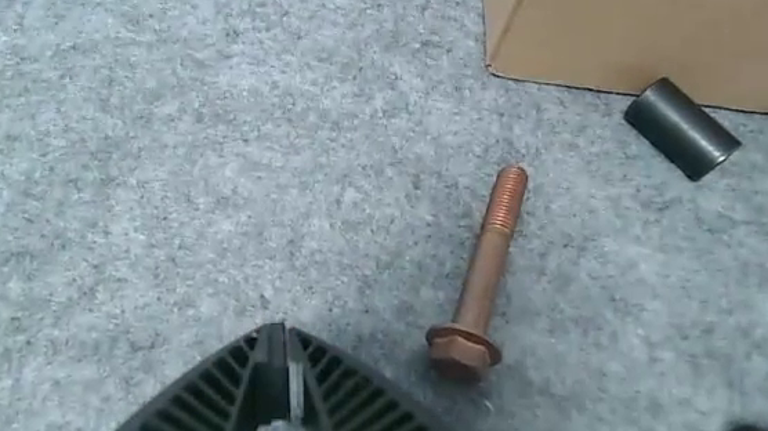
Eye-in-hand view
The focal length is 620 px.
(1) In this picture, how far from the camera is the sleeve? Round it. Reply in plain English.
Solution: By my estimate, the sleeve is 0.21 m from the camera.
(2) How long does the sleeve measure from end to end? Round it. Reply in plain English.
Solution: From one end to the other, the sleeve is roughly 0.03 m.
(3) What is the distance between the camera and the loose copper bolt? Round it. Reply in plain English.
Solution: The loose copper bolt sits 0.18 m from the camera.
